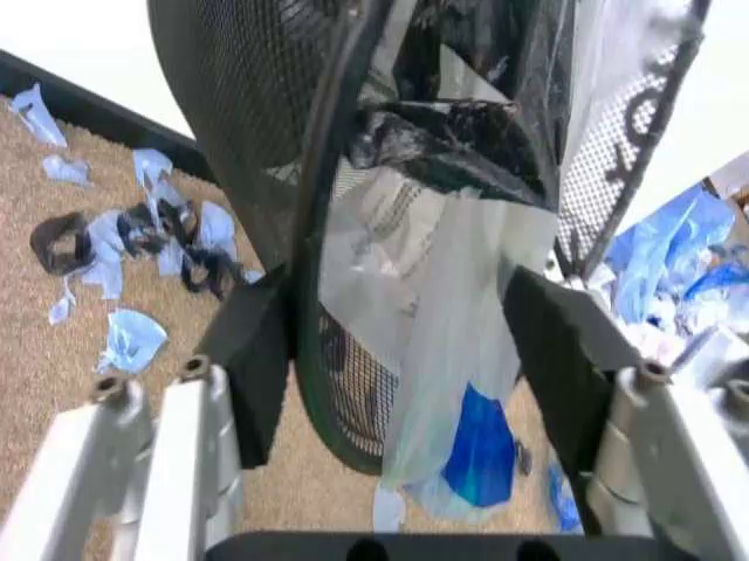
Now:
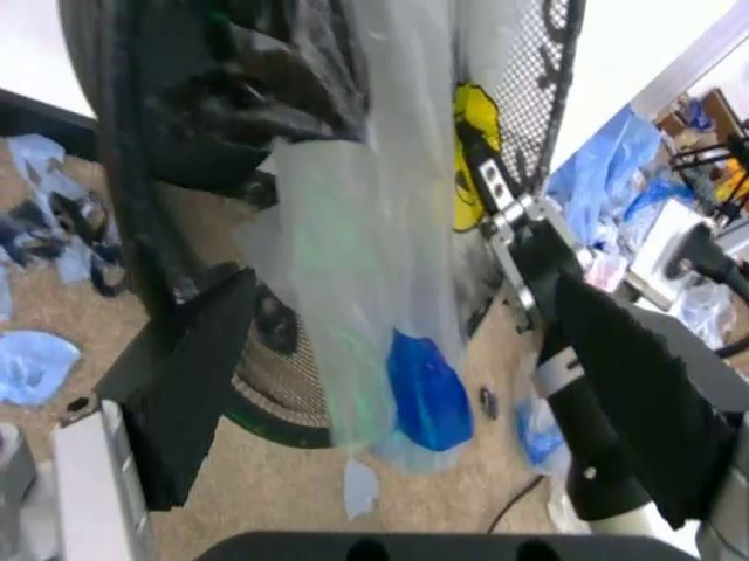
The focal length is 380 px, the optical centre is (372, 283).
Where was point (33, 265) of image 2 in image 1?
[140, 256]
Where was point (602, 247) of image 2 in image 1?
[656, 322]
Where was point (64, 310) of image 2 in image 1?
[159, 297]
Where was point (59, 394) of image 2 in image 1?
[149, 367]
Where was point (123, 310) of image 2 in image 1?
[202, 305]
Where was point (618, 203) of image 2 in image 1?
[679, 281]
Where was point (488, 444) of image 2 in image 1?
[518, 499]
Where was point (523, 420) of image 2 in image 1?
[556, 481]
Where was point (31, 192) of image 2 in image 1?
[145, 196]
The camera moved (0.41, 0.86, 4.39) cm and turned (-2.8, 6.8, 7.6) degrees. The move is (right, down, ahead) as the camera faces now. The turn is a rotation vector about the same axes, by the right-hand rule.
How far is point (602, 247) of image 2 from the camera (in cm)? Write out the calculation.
In image 1: (656, 322)
Lens distortion: small, but non-square pixels can throw off triangulation
Estimated depth: about 89.8 cm
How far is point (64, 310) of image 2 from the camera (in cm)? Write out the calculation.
In image 1: (159, 297)
Lens distortion: small
Corrected for the turn = (159, 297) rotated by (2.8, -6.8, -7.6) degrees = (99, 312)
Shift in x = 99 - 64 = 35 px
Pixels from centre = 99 - 372 = -273 px
Depth = (focal length * move right - pixels from centre * move ahead) / shift = (380 * 0.41 - (-273) * 4.39) / 35 = (155.8 - (-1198.47)) / 35 = 1354.27 / 35 = 38.7 cm
